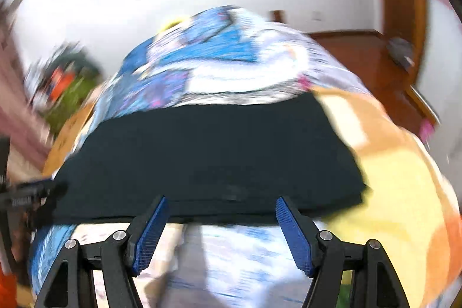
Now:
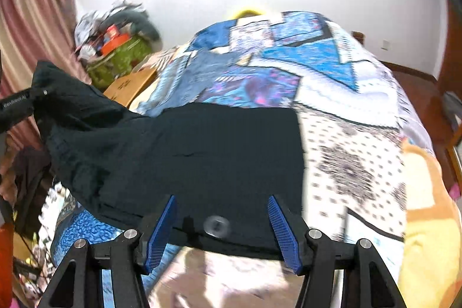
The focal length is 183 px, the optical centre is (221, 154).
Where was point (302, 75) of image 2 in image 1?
[194, 67]
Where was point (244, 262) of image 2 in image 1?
[104, 227]
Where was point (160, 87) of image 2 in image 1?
[96, 118]
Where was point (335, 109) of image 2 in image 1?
[227, 87]
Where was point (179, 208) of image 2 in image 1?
[77, 199]
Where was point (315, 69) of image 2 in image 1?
[210, 56]
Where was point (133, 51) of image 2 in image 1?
[79, 90]
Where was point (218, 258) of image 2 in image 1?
[92, 227]
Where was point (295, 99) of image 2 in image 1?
[186, 91]
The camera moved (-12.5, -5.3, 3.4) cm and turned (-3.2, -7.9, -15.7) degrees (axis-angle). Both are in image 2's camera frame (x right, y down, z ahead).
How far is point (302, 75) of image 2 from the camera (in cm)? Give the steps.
Match in image 1: (194, 67)
Lens distortion: too large to triangulate
Depth ≈ 33.3 cm
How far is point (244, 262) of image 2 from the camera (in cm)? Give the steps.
Match in image 1: (104, 227)
Lens distortion: too large to triangulate
Depth ≈ 12.5 cm
